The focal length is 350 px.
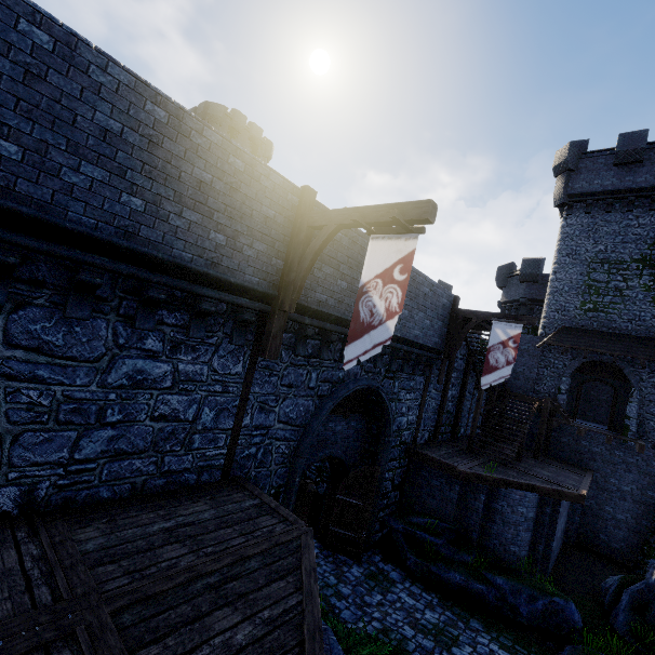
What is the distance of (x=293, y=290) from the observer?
7528 mm

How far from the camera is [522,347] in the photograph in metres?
22.3

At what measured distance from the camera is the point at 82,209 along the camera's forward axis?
499 centimetres

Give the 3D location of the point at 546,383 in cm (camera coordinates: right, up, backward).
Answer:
(1357, -342, -2127)

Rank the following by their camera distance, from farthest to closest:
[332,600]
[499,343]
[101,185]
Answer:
[499,343] > [332,600] > [101,185]

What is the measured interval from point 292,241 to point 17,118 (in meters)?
4.67

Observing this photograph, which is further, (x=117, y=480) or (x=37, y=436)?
(x=117, y=480)

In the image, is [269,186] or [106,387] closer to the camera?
[106,387]

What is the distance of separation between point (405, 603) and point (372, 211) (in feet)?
39.0

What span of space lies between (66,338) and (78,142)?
9.54 feet

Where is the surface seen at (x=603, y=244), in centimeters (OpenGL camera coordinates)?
(1669, 503, -2059)

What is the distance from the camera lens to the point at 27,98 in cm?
441

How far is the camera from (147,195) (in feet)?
18.3

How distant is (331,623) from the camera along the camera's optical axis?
7.12 metres

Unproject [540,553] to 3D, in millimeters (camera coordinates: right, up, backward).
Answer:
(8617, -9121, -13927)

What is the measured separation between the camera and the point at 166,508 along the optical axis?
6.51 metres

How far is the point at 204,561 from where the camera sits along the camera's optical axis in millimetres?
5291

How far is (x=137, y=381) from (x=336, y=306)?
16.8 ft

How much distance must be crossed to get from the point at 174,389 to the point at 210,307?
5.86ft

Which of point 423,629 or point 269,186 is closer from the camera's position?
point 269,186

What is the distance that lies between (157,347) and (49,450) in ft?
7.25

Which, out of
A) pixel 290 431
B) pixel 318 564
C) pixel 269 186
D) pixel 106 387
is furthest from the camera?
pixel 318 564

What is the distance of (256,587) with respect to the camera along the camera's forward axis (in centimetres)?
509
